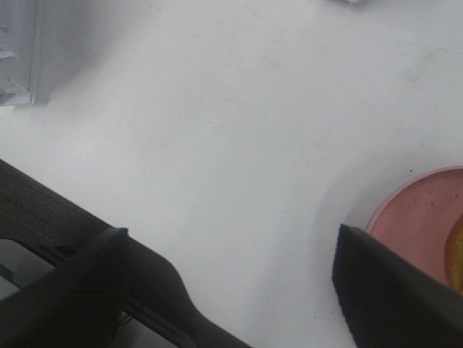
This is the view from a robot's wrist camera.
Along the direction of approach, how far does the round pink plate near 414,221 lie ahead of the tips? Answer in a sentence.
The along-axis distance from the fingertips to the round pink plate near 414,221 works out to 18.1 cm.
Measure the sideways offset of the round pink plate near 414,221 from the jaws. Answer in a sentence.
Measured left/right from the fingertips, the round pink plate near 414,221 sits 16.7 cm right.
